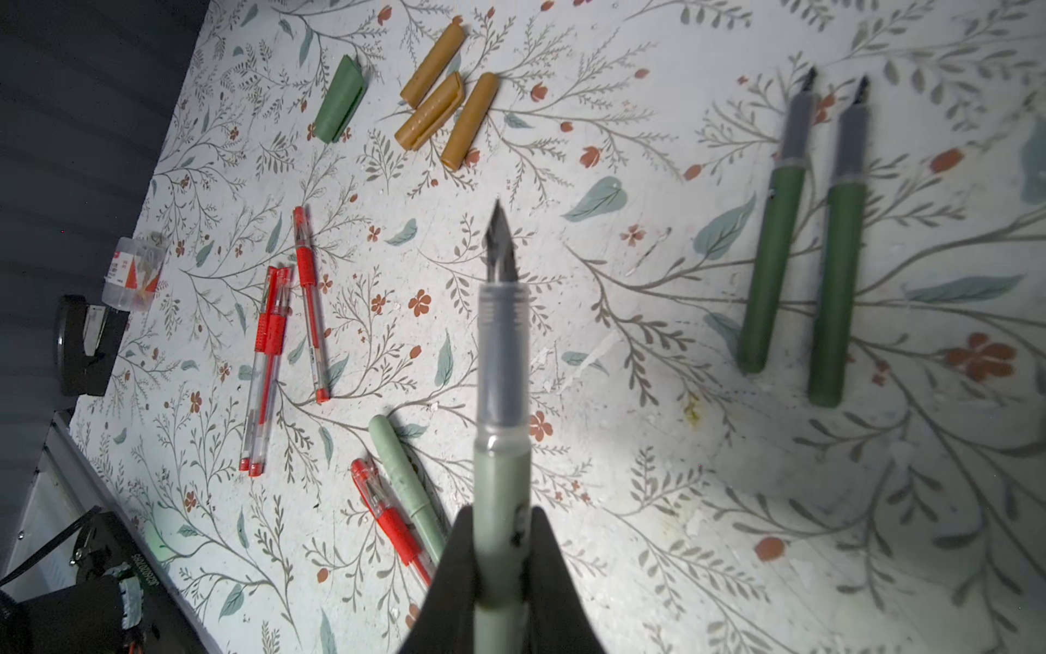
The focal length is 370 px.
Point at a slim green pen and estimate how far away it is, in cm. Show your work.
Location: (790, 171)
Edges: (747, 372), (810, 67)
Size in pixels = √((810 - 747)² + (372 - 67)²) = 311 px
Actual size ≈ 12.4 cm
Depth = focal length · actual size / size in pixels = 370 · 12.4 / 311 = 14.8 cm
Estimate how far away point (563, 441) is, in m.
0.183
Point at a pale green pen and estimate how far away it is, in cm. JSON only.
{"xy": [412, 496], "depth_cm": 20.2}
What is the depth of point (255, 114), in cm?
36.2
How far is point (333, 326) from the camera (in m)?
0.267
